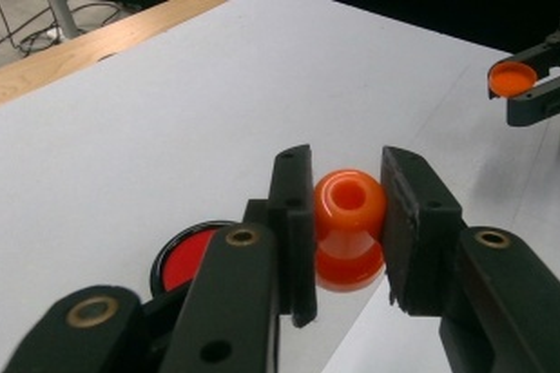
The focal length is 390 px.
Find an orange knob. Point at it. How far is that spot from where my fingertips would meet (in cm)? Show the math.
Where the fingertips would meet: at (336, 200), depth ≈ 10.8 cm
Orange knob: at (348, 196), depth ≈ 10.4 cm
Ahead = object depth - fingertip depth = 10.4 - 10.8 = -0.4 cm
Right of the fingertips ≈ 0.3 cm
Down from the fingertips ≈ -0.1 cm
Distance = sqrt(ahead^2 + right^2 + down^2) = sqrt((-0.4)^2 + 0.3^2 + (-0.1)^2) = 0.5 cm
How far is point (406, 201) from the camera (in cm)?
8.7
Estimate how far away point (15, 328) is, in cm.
19.6
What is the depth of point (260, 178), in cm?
28.0
